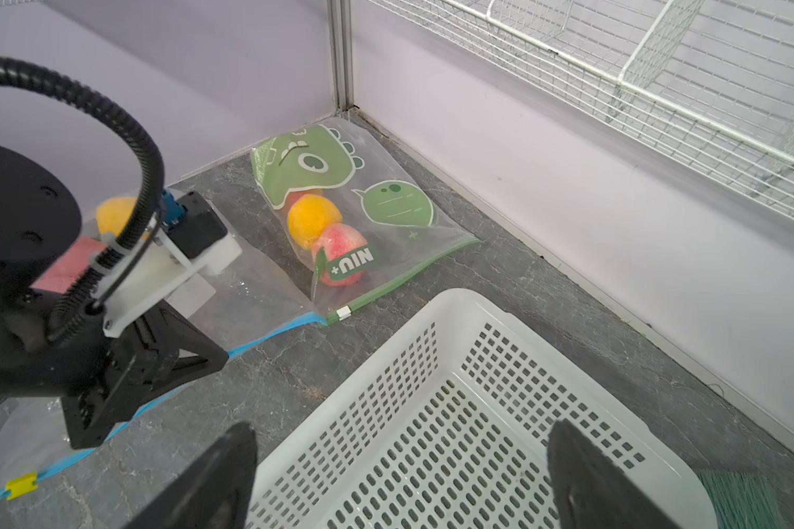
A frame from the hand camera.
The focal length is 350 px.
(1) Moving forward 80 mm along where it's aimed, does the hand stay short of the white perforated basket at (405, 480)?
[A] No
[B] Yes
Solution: B
